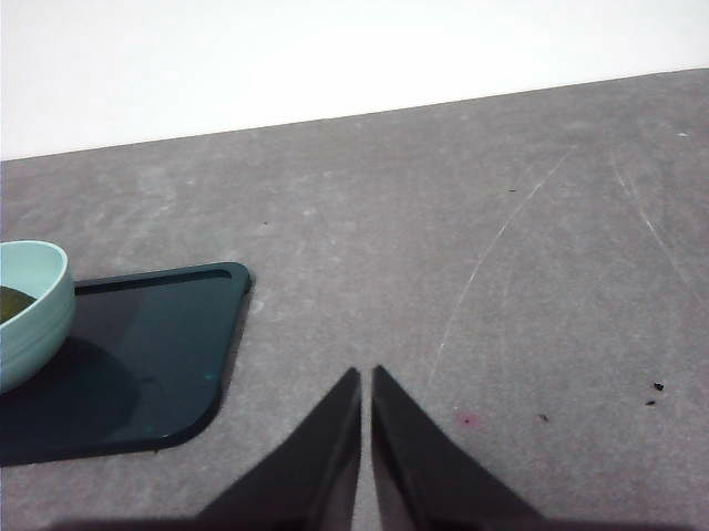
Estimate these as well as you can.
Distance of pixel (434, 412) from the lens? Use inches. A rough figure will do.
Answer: Roughly 10 inches.
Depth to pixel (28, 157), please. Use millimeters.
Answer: Roughly 713 millimeters.
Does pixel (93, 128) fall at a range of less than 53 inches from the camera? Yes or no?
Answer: Yes.
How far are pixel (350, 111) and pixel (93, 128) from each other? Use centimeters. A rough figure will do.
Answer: Roughly 36 centimeters.
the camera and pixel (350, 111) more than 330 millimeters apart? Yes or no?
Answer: Yes.
